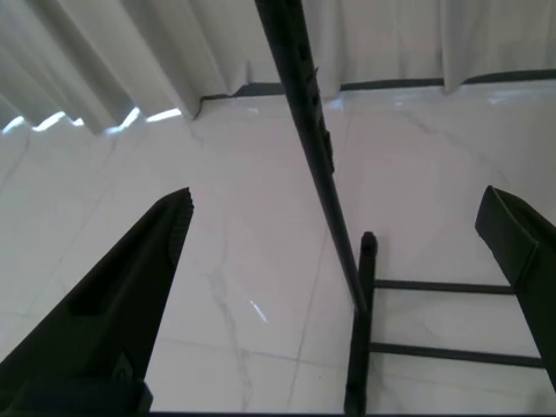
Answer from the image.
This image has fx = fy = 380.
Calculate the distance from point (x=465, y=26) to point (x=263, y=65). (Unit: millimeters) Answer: 664 mm
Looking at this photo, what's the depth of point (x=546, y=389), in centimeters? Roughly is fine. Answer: 63 cm
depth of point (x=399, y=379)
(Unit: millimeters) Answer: 722 mm
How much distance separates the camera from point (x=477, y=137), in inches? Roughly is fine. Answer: 41 in
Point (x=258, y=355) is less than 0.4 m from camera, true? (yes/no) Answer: No
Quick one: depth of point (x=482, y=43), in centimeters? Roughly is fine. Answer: 108 cm
